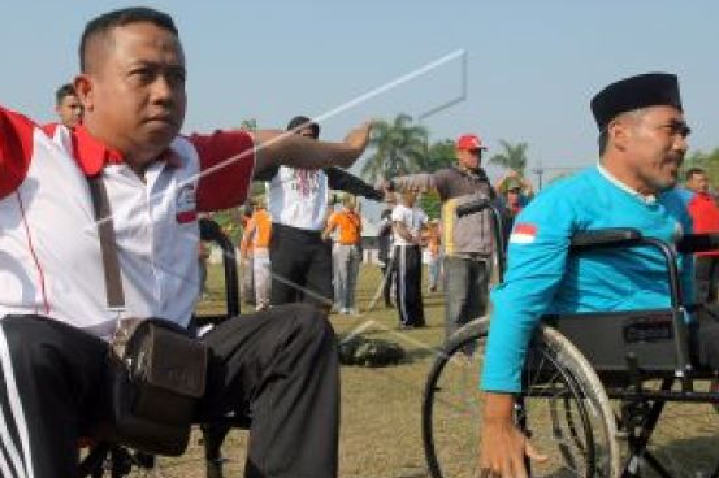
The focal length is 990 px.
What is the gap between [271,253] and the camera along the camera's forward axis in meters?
8.97

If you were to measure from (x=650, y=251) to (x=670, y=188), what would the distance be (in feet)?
1.16

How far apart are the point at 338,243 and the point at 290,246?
731 cm

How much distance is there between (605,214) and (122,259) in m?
1.93

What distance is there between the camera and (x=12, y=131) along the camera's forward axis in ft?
7.84

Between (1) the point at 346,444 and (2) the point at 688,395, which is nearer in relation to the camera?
(2) the point at 688,395

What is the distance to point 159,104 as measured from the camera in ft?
8.36

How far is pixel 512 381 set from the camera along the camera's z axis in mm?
3419

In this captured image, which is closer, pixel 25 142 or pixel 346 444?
pixel 25 142

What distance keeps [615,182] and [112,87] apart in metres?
2.04

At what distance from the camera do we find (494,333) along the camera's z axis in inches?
137

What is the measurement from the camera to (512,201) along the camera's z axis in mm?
13402

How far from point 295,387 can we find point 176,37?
39.3 inches

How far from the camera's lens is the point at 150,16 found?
8.53 ft

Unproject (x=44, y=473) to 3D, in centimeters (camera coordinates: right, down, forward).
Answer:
(-63, 47, 193)

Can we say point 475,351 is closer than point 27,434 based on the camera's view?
No

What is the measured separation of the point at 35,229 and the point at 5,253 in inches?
3.8

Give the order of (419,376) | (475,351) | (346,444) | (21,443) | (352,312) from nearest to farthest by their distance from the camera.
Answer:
(21,443), (475,351), (346,444), (419,376), (352,312)

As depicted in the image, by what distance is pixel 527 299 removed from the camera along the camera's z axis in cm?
345

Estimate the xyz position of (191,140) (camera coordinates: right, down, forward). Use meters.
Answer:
(-0.52, -0.30, 3.00)

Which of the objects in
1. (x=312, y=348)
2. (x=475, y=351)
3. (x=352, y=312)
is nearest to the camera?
(x=312, y=348)

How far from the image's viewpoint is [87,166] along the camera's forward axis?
2.50 meters

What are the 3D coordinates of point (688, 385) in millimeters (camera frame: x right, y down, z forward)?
(1042, 466, 3270)
